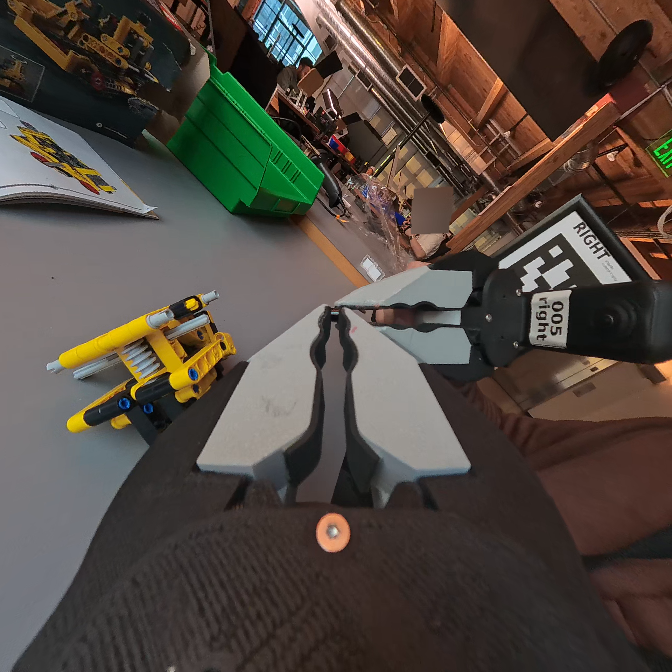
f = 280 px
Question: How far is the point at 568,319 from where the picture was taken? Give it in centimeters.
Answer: ~18.8 centimeters.

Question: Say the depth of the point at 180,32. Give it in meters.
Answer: ~0.249 meters.

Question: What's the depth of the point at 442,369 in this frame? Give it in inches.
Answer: ~7.2 inches.

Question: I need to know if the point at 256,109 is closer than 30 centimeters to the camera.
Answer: No.

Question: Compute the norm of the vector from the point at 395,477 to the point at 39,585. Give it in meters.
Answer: ~0.123 meters.

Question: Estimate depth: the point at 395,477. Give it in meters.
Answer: ~0.066 meters.

